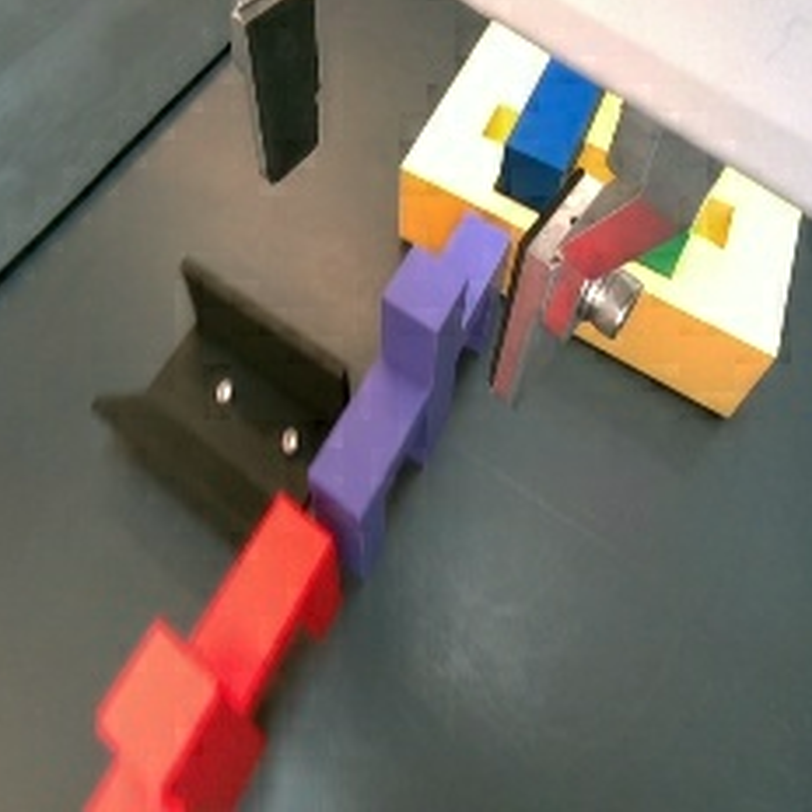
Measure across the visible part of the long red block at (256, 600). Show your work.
Real size ≈ 3.5 cm
Endpoints: (224, 580), (298, 627)
Size in pixels = √((298 − 224)² + (627 − 580)²) = 88 px
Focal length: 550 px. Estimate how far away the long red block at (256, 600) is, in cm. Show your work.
Distance from the camera = focal length × real size / size in pixels = 550 × 3.5 / 88 = 21.9 cm
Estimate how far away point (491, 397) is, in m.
0.34
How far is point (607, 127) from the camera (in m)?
0.37
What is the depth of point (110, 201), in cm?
43.0
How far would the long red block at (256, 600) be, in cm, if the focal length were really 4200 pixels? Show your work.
Distance from the camera = focal length × real size / size in pixels = 4200 × 3.5 / 88 = 167.0 cm
